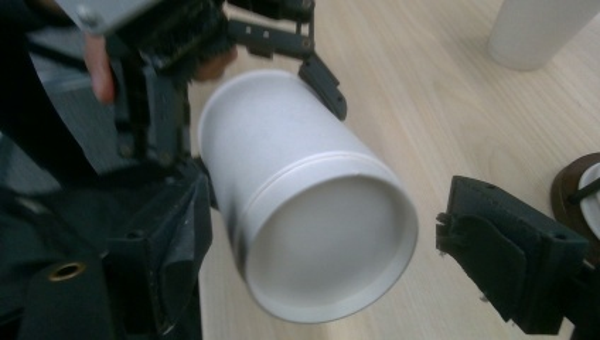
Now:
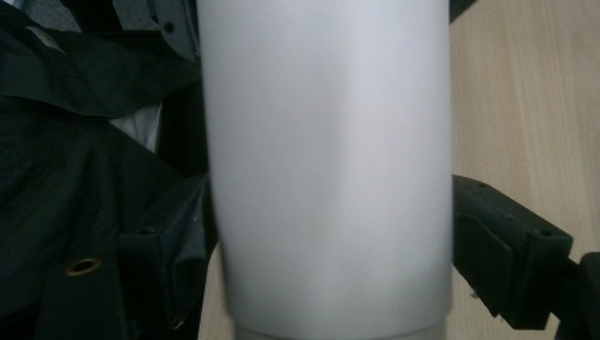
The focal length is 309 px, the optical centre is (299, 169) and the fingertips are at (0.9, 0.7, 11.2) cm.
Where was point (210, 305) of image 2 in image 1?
out of view
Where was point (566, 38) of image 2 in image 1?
[430, 87]
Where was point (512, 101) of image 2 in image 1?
[407, 143]
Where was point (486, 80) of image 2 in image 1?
[382, 134]
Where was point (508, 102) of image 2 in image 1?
[404, 145]
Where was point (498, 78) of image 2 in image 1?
[391, 130]
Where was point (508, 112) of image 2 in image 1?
[406, 153]
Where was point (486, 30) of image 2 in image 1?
[371, 99]
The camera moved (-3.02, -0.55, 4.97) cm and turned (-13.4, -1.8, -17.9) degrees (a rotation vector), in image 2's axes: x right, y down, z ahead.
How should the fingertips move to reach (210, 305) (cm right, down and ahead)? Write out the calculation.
Same point in image 1: out of view, so can't triangulate
Depth: about 15.9 cm
Right of the camera = (x - centre x) * depth / focal length = (210 - 299) * 15.9 / 309 = -4.6 cm
Down from the camera = (y - centre y) * depth / focal length = (305 - 169) * 15.9 / 309 = 7.0 cm
From the fingertips = (right, down, depth) - fingertips = (-4.6, 7.0, 15.9) - (0.9, 0.7, 11.2) = (-5.5, 6.3, 4.7) cm
Between the fingers? no
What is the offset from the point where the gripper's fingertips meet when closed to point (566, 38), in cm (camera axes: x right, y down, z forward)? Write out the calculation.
Same point in image 1: (430, 87)
Lens distortion: small
With the camera's turn undone = (430, 87) rotated by (13.4, 1.8, 17.9) degrees = (485, 55)
Shift in x = 485 - 566 = -81 px
Pixels from centre = 485 - 299 = 186 px
Depth = (focal length * move right - pixels from centre * move ahead) / shift = (309 * (-3.02) - 186 * 4.97) / (-81) = (-933.18 - 924.42) / (-81) = -1857.6 / (-81) = 22.9 cm
Right of the camera: about 20.0 cm
Down from the camera: about -9.8 cm
From the fingertips = (right, down, depth) - fingertips = (20.0, -9.8, 22.9) - (0.9, 0.7, 11.2) = (19.1, -10.5, 11.7) cm
Between the fingers? no
